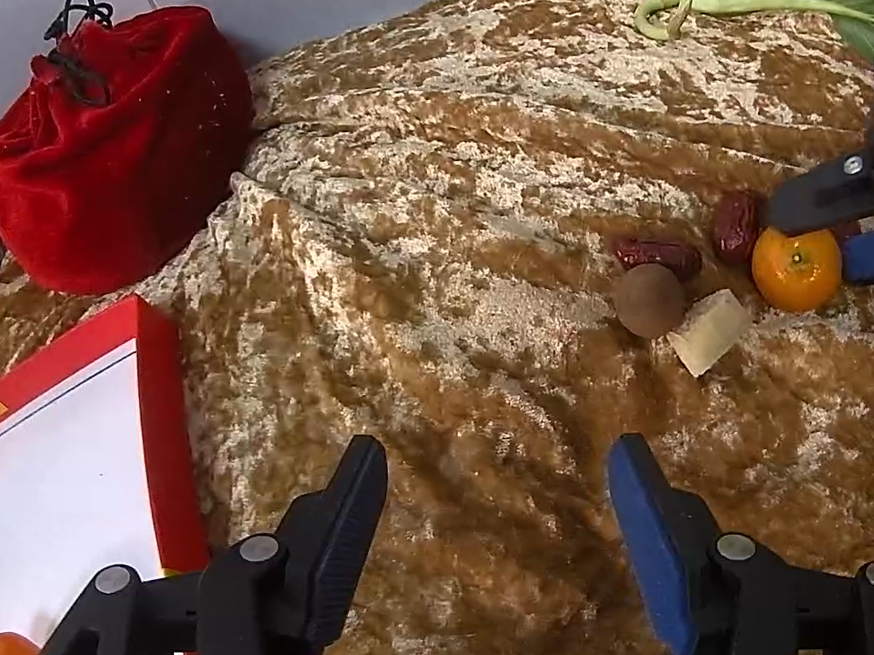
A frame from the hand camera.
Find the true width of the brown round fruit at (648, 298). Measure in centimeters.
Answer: 2.3cm
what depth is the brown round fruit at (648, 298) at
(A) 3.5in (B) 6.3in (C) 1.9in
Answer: B
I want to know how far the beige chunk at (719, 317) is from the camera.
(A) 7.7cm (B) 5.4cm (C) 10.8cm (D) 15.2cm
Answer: D
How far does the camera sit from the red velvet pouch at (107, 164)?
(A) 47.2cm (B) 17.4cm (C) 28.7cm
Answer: B
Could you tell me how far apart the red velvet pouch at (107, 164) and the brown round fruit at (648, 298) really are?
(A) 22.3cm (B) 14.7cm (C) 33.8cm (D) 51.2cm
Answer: A
